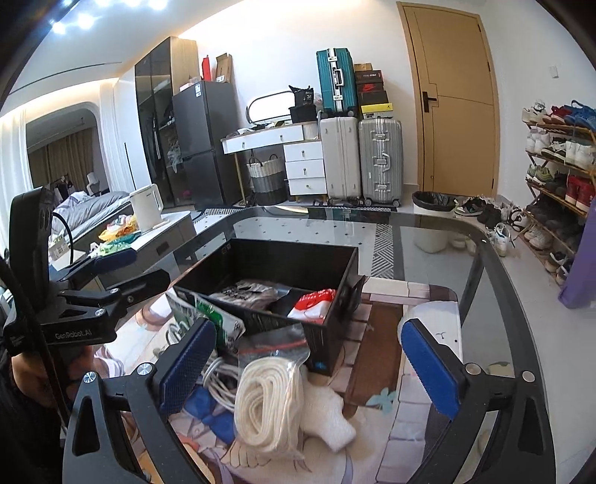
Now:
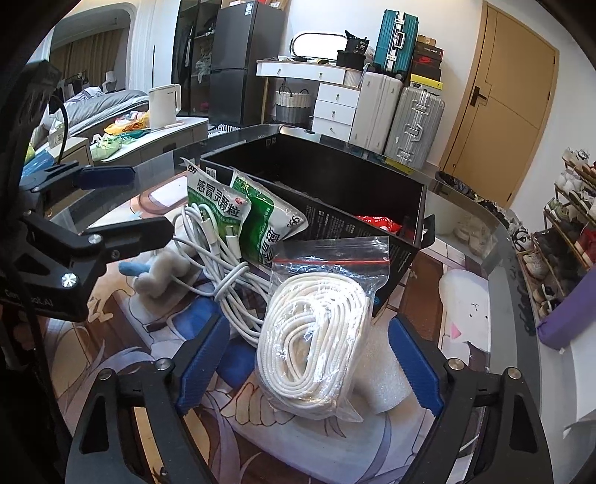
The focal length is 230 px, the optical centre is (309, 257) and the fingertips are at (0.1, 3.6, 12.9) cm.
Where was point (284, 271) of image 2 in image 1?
[245, 360]
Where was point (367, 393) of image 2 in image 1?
[322, 438]
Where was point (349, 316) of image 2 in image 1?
[282, 386]
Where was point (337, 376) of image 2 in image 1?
[281, 428]
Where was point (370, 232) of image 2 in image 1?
[288, 322]
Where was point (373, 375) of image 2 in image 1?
[321, 424]
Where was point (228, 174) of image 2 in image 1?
[192, 296]
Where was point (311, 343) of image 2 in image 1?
[263, 408]
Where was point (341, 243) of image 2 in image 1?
[273, 334]
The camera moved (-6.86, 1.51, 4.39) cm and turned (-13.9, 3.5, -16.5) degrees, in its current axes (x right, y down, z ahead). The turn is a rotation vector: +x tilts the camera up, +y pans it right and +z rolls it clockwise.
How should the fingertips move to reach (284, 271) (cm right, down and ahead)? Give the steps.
In image 1: (245, 360)
Lens distortion: too large to triangulate
Depth by eye ≈ 14.9 cm
Right of the camera = (x - centre x) * depth / focal length = (284 - 309) * 14.9 / 230 = -1.6 cm
Down from the camera = (y - centre y) * depth / focal length = (271 - 257) * 14.9 / 230 = 0.9 cm
From the fingertips = (right, down, depth) - fingertips = (-1.6, 0.9, 14.9) - (0.1, 3.6, 12.9) = (-1.7, -2.7, 2.0) cm
Would closing now pinch that exact spot? no
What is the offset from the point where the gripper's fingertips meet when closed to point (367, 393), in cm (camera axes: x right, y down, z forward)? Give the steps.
In image 1: (322, 438)
Lens distortion: too large to triangulate
Depth by eye ≈ 11.4 cm
Right of the camera ≈ 3.4 cm
Down from the camera ≈ 8.0 cm
From the fingertips = (right, down, depth) - fingertips = (3.4, 8.0, 11.4) - (0.1, 3.6, 12.9) = (3.3, 4.4, -1.5) cm
Would closing now pinch that exact spot? no
